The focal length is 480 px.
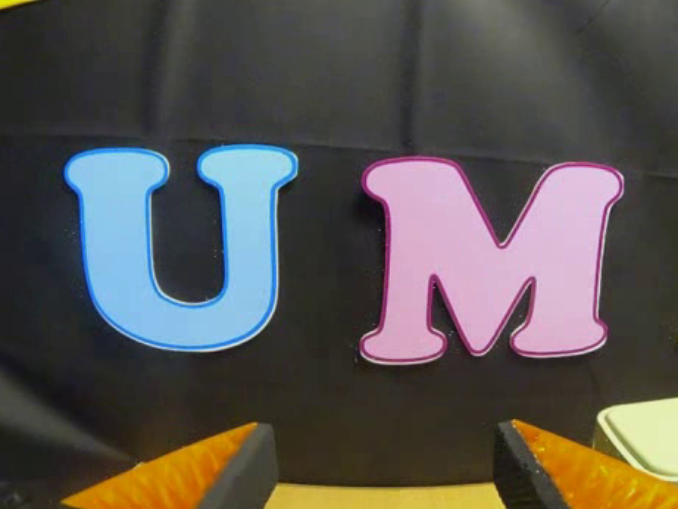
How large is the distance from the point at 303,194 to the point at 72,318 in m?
0.406

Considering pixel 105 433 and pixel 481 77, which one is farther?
pixel 105 433

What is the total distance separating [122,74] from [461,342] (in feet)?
2.068

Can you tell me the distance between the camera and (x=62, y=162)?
1.908 feet

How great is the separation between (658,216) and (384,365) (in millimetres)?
462

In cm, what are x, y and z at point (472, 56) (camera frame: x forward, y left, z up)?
(55.1, -17.4, 29.6)

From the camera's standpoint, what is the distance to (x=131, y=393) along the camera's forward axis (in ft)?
2.169

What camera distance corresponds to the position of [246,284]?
0.596 m

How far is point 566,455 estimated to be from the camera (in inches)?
4.55

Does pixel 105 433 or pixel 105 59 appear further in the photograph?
pixel 105 433

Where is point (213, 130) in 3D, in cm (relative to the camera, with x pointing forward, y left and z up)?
(57.1, 16.4, 17.8)

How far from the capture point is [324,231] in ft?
1.916

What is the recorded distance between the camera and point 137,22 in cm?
56.1

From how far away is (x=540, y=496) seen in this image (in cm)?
9.5

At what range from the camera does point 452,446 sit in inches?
26.16

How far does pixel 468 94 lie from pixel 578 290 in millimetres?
337

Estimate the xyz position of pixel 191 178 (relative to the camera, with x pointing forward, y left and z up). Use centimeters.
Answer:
(57.9, 19.1, 10.8)

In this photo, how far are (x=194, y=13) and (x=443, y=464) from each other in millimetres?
858

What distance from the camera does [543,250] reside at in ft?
1.894

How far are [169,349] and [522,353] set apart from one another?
0.490 metres
